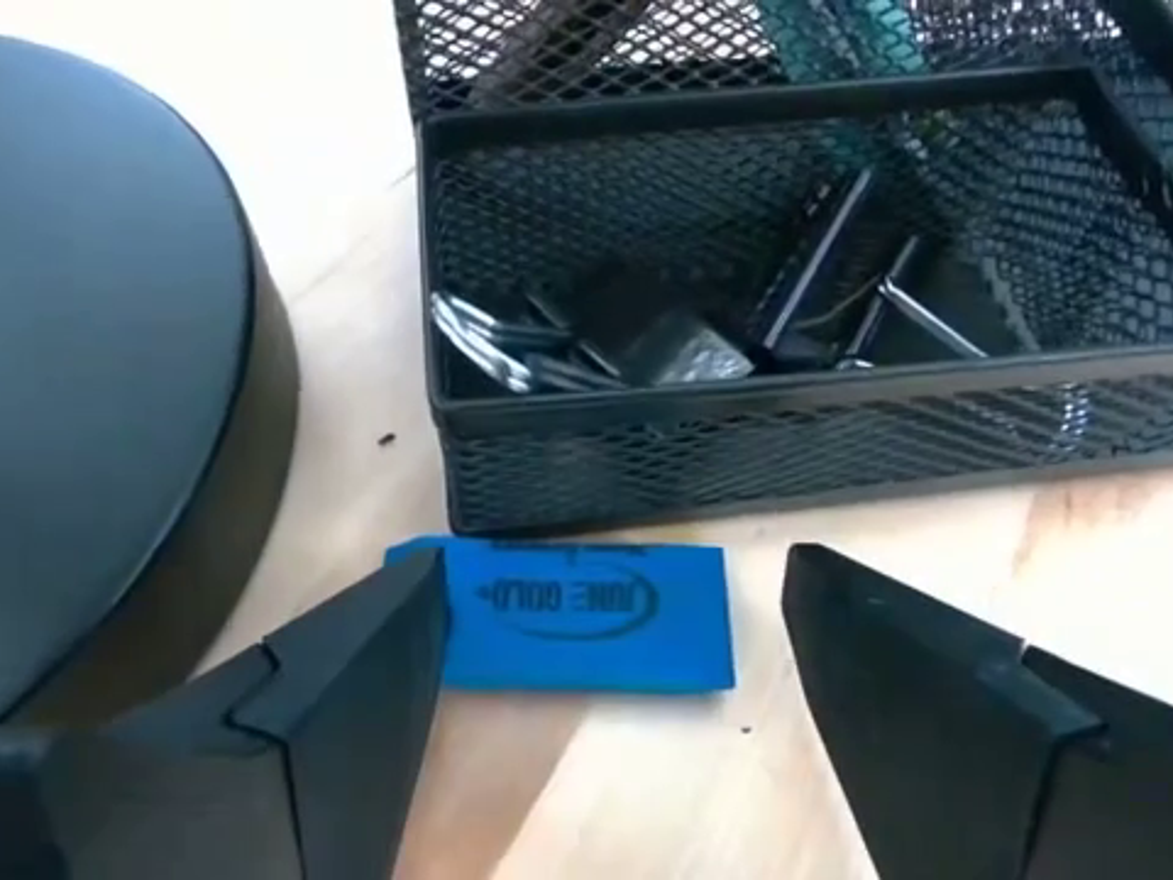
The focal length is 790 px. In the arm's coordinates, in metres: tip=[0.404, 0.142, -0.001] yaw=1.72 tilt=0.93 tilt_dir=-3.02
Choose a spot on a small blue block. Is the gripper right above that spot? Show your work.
Small blue block: at (577, 614)
Spot straight below the gripper: (621, 585)
Error right in the picture ≈ -0.006 m
Error up in the picture ≈ -0.004 m
Picture right, in the arm's axes = (cos(yaw), sin(yaw)) = (cos(1.72), sin(1.72)) = (-0.149, 0.989)
Picture up, in the arm's axes = (-sin(yaw), cos(yaw)) = (-0.989, -0.149)
Move = error right × picture right + error up × picture up = -0.006 × (-0.149, 0.989) + (-0.004) × (-0.989, -0.149) = (0.005, -0.005) m
Target = tip + move = (0.404, 0.142) + (0.005, -0.005) = (0.409, 0.137) m
Distance to move = √(0.005² + (-0.005)²) = 0.007 m
Lined up (within 0.02 m)? 0.007 < 0.02, so yes
